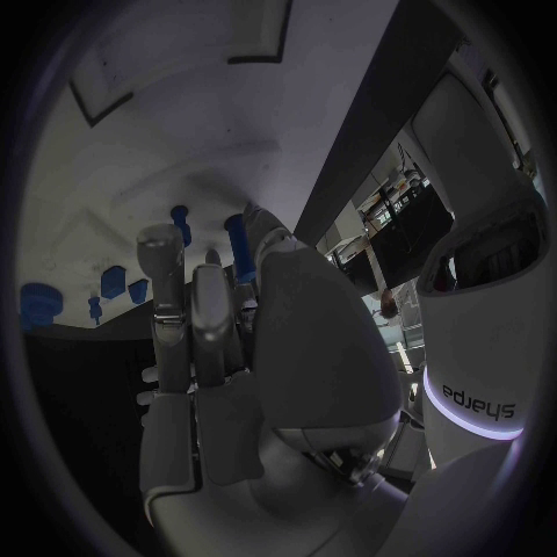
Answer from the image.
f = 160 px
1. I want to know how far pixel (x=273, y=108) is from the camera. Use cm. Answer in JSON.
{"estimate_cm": 6.4}
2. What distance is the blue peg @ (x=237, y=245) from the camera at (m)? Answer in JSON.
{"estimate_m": 0.116}
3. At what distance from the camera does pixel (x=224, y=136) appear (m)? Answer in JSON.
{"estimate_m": 0.068}
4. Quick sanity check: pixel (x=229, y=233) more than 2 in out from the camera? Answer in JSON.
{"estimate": true}
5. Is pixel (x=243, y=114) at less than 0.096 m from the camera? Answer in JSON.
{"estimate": true}
